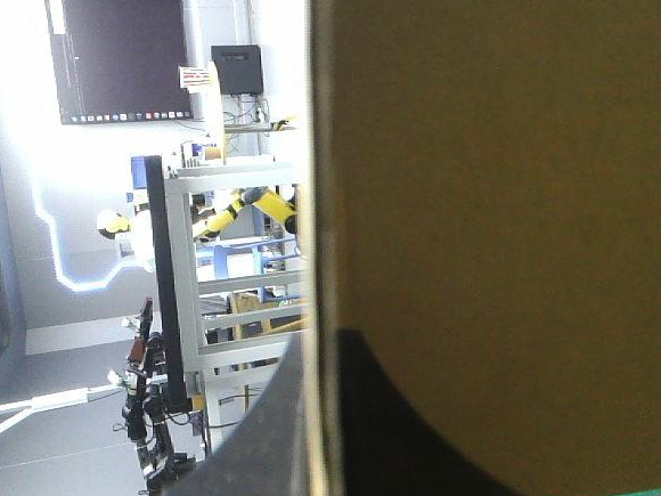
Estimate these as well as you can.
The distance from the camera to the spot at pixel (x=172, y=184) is 5.4 ft.
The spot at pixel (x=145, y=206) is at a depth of 7.6 ft.
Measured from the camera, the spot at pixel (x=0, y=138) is 16.6 ft away.
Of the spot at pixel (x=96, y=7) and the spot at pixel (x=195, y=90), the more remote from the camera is the spot at pixel (x=96, y=7).
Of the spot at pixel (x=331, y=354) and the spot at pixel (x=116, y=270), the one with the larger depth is the spot at pixel (x=116, y=270).
